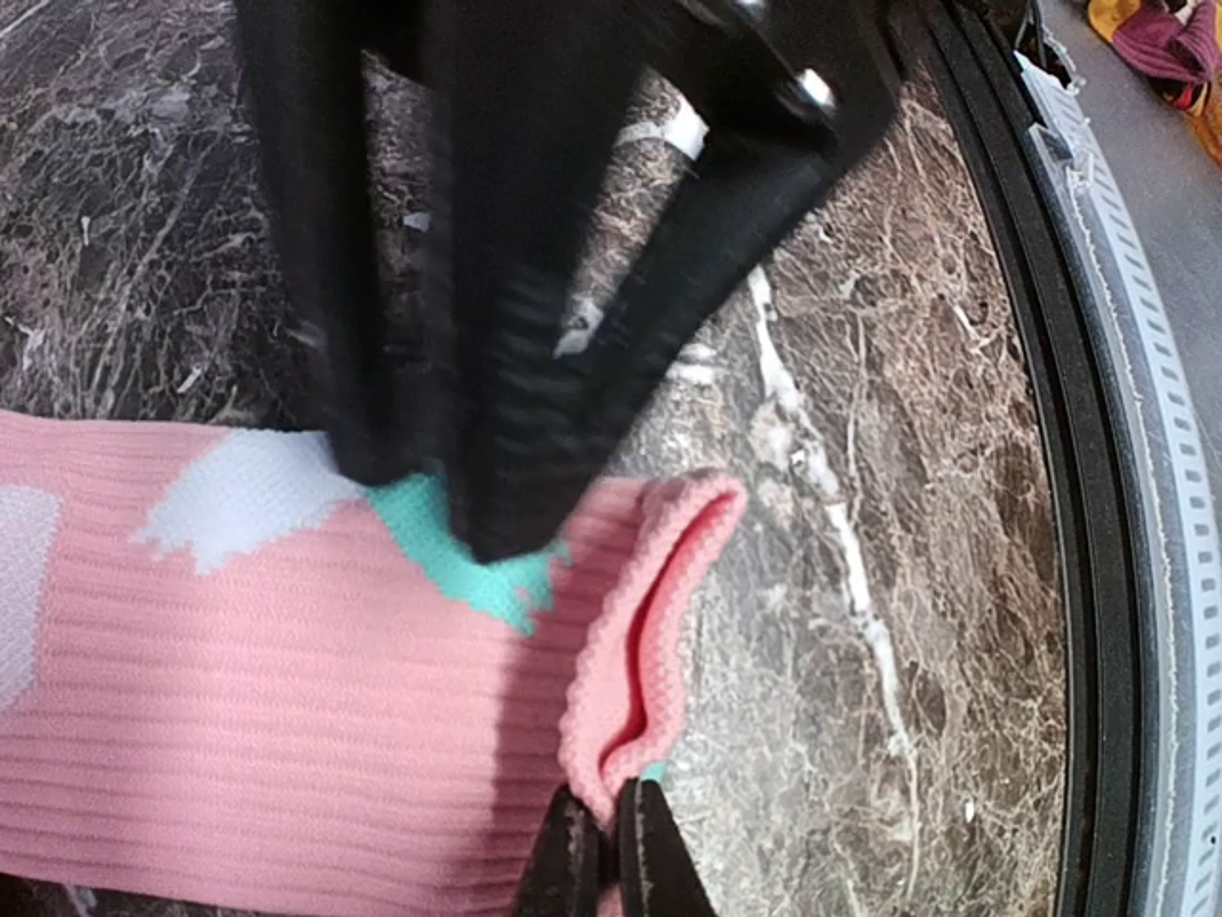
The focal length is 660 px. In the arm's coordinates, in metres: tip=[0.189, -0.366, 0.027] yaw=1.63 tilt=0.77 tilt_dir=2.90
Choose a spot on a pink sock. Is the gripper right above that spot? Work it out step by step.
Pink sock: at (256, 717)
Spot straight below the gripper: (586, 791)
Error right in the image ≈ -0.055 m
Error up in the image ≈ 0.012 m
Image right, in the arm's axes = (cos(yaw), sin(yaw)) = (cos(1.63), sin(1.63)) = (-0.059, 0.998)
Image up, in the arm's axes = (-sin(yaw), cos(yaw)) = (-0.998, -0.059)
Move = error right × image right + error up × image up = -0.055 × (-0.059, 0.998) + 0.012 × (-0.998, -0.059) = (-0.009, -0.056) m
Goal = tip + move = (0.189, -0.366) + (-0.009, -0.056) = (0.180, -0.422) m
Length of the move = √((-0.009)² + (-0.056)²) = 0.057 m
Lined up (within 0.02 m)? 0.057 ≥ 0.02, so no
